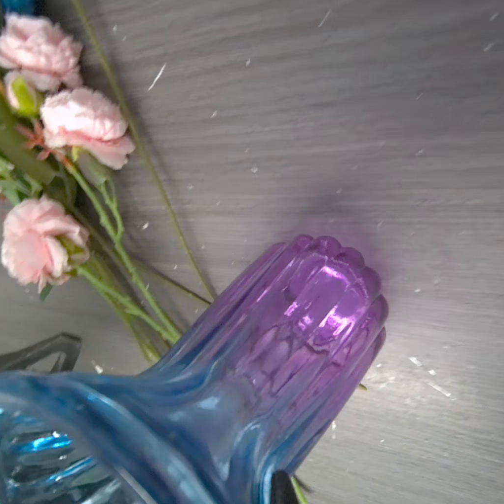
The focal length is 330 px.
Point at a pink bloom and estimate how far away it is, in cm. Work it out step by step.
Position in the image: (83, 120)
Opposite edges: (81, 147), (99, 93)
Size in pixels = √((99 - 81)² + (147 - 93)²) = 57 px
Actual size ≈ 4.6 cm
Depth = focal length × actual size / size in pixels = 330 × 4.6 / 57 = 26.6 cm
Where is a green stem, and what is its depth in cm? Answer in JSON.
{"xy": [86, 21], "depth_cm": 29.0}
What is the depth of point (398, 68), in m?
0.21
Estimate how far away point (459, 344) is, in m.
0.23
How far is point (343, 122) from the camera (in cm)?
23.1
